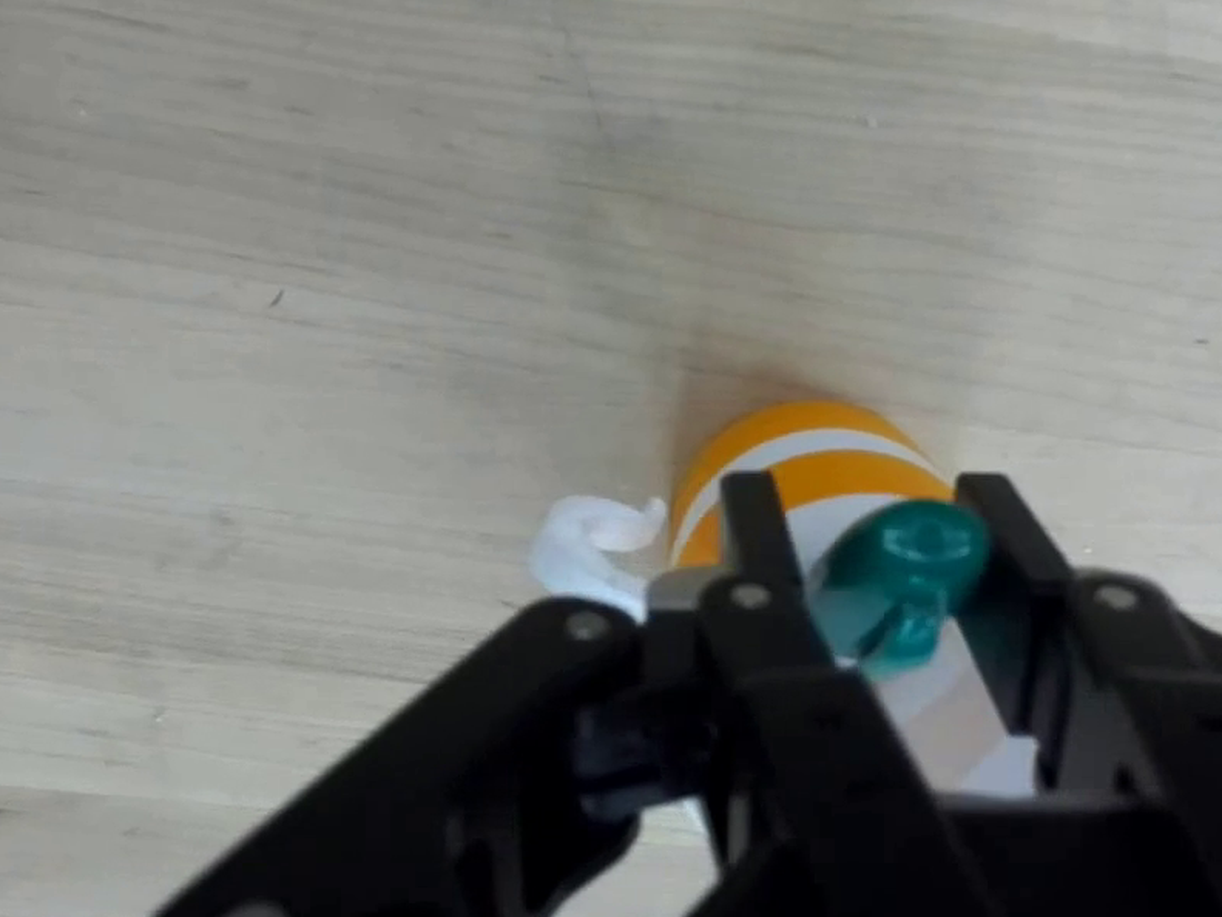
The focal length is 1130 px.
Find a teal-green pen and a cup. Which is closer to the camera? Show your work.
Teal-green pen: pixel (918, 541), depth ≈ 15.7 cm
Cup: pixel (821, 471), depth ≈ 22.0 cm
Depths: 15.7 < 22.0
Answer: teal-green pen
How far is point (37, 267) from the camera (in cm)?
24.3
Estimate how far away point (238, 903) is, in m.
0.08
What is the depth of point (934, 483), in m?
0.22
